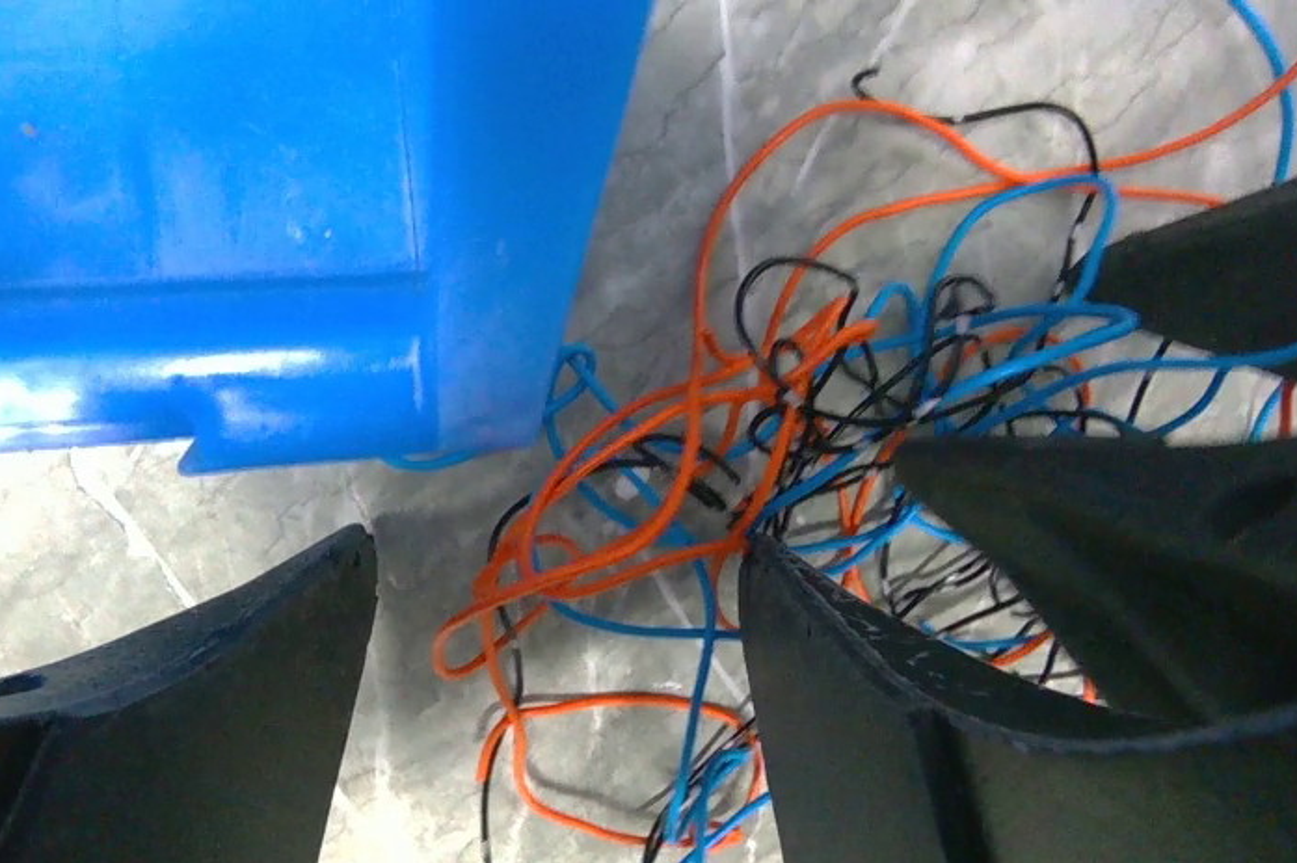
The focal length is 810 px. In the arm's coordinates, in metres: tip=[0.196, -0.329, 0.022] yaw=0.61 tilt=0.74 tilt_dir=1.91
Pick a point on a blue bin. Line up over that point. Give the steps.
Blue bin: at (194, 218)
Spot straight below the gripper: (547, 531)
Offset right in the image ~ -0.060 m
Offset up in the image ~ 0.058 m
Image right, in the arm's axes = (cos(yaw), sin(yaw)) = (cos(0.61), sin(0.61)) = (0.820, 0.573)
Image up, in the arm's axes = (-sin(yaw), cos(yaw)) = (-0.573, 0.820)
Move = offset right * image right + offset up * image up = -0.060 * (0.820, 0.573) + 0.058 * (-0.573, 0.820) = (-0.082, 0.013) m
Goal = tip + move = (0.196, -0.329) + (-0.082, 0.013) = (0.114, -0.316) m
Distance to move = sqrt((-0.082)**2 + 0.013**2) = 0.083 m
Already lined up (within 0.02 m)? 0.083 >= 0.02, so no
